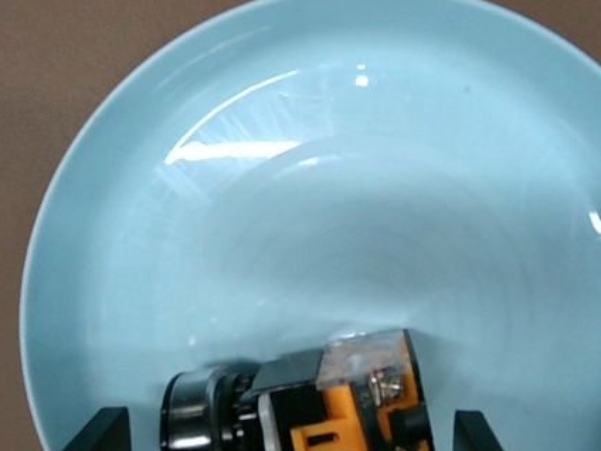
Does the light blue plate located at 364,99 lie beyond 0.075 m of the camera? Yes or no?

yes

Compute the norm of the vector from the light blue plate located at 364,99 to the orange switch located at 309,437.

0.09 m

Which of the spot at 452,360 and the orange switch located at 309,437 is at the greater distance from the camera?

the spot at 452,360

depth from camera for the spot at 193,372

0.15 m

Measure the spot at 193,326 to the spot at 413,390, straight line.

0.07 m

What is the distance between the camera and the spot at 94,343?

0.16 m

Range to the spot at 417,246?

0.15 m

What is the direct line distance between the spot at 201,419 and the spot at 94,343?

0.04 m

